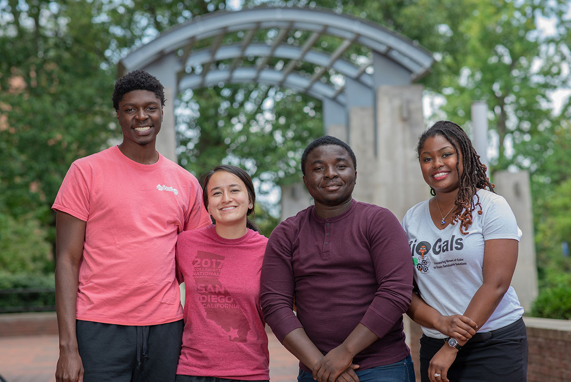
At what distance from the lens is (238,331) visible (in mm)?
2887

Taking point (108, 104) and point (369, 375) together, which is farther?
point (108, 104)

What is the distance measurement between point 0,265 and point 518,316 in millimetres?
17500

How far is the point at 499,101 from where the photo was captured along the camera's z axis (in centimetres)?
2652

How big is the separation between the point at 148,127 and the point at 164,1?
46.3 ft

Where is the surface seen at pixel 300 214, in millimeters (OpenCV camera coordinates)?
(72, 115, 2969)

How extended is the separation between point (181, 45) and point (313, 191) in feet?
20.2

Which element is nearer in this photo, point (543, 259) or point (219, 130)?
point (219, 130)

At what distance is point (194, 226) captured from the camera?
320 cm

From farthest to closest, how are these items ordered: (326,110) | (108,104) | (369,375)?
(108,104)
(326,110)
(369,375)

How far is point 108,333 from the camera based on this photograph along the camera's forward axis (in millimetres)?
2770

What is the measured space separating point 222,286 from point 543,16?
27.0m

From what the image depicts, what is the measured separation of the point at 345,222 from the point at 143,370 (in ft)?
3.91

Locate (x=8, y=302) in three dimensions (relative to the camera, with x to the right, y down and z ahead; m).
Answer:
(-6.10, 2.45, 13.12)

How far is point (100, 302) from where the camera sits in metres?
2.79

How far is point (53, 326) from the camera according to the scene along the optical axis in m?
12.2

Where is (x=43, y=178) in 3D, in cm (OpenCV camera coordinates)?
(-562, -28, 1381)

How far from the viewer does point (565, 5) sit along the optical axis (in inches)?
1007

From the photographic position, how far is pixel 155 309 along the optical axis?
2852 millimetres

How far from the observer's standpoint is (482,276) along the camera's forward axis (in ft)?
8.78

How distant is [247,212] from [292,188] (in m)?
9.17

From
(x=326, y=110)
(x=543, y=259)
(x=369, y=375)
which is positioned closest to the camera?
(x=369, y=375)

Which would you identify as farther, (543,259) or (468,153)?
(543,259)
